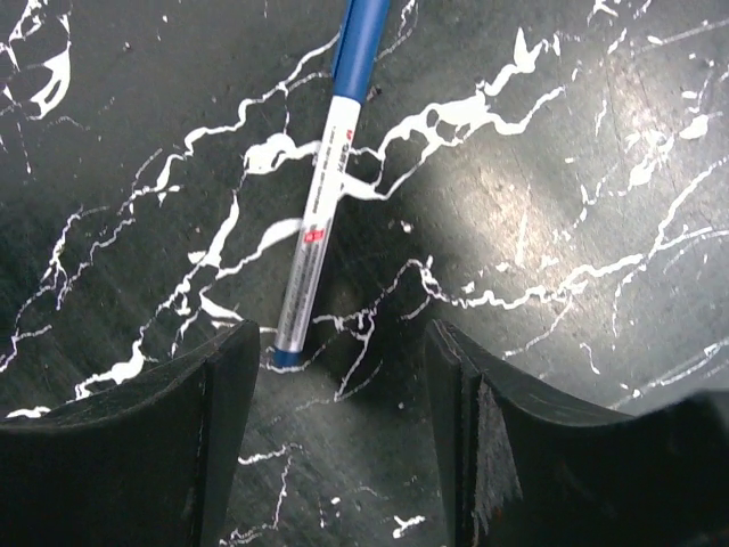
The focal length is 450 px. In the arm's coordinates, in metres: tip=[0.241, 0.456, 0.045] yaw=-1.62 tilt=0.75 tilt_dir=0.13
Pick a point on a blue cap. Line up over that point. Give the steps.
Blue cap: pixel (360, 33)
Going straight down, the gripper lands at: (352, 312)
Gap right in the image ≈ 0.003 m
Gap up in the image ≈ 0.096 m
Image right, in the arm's axes = (cos(yaw), sin(yaw)) = (cos(-1.62), sin(-1.62)) = (-0.049, -0.999)
Image up, in the arm's axes = (-sin(yaw), cos(yaw)) = (0.999, -0.049)
Move = gap right × image right + gap up × image up = 0.003 × (-0.049, -0.999) + 0.096 × (0.999, -0.049) = (0.096, -0.008) m
New position = tip + move = (0.241, 0.456) + (0.096, -0.008) = (0.337, 0.448) m
Distance to move = √(0.096² + (-0.008)²) = 0.096 m
Lined up already (within 0.02 m)? 0.096 ≥ 0.02, so no
